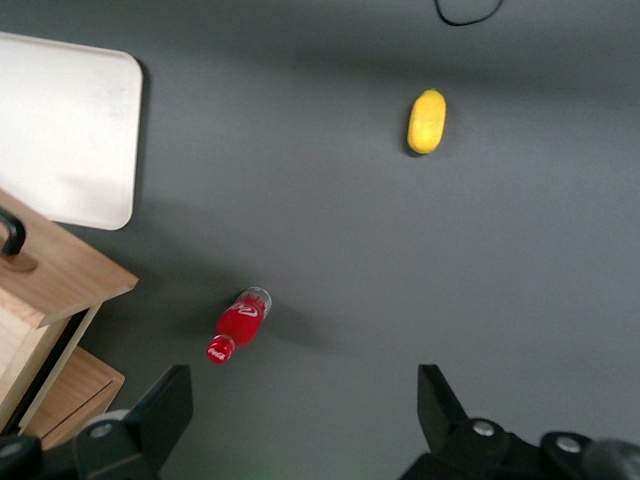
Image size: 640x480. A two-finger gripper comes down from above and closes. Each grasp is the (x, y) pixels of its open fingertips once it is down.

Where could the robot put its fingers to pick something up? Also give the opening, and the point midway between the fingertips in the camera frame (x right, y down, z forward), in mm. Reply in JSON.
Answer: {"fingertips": [[402, 118], [446, 127]], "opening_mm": 65, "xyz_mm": [144, -169, 554]}

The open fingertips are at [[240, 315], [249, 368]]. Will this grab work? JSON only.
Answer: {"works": false, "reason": "slips"}

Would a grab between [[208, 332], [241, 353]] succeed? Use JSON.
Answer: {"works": true}

